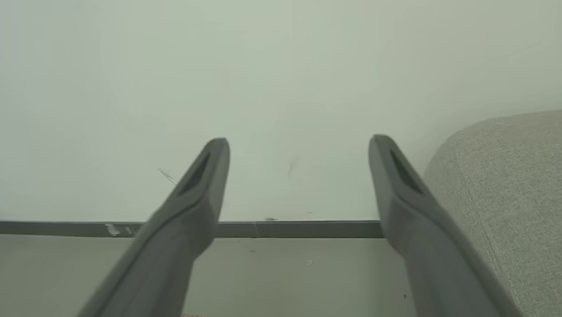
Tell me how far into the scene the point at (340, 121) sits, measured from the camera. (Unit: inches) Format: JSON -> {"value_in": 22.0}
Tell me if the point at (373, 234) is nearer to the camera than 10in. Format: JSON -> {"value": false}
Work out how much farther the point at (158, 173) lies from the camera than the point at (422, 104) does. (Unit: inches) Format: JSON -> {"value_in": 7.2}
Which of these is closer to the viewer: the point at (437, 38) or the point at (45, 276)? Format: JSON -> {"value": "point at (437, 38)"}
